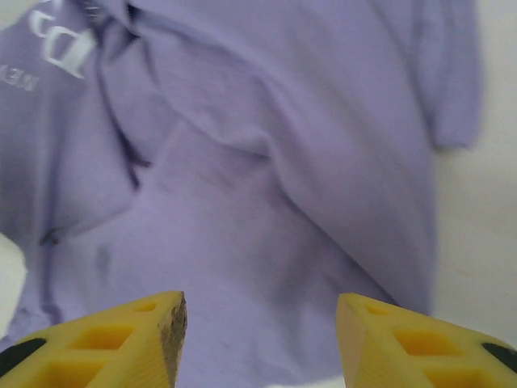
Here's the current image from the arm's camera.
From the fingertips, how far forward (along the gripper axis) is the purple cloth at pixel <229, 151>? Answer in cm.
9.6 cm.
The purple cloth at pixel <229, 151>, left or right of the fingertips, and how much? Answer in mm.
17 mm left.
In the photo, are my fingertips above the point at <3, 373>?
Yes.
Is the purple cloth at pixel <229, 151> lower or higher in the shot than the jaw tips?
Higher.
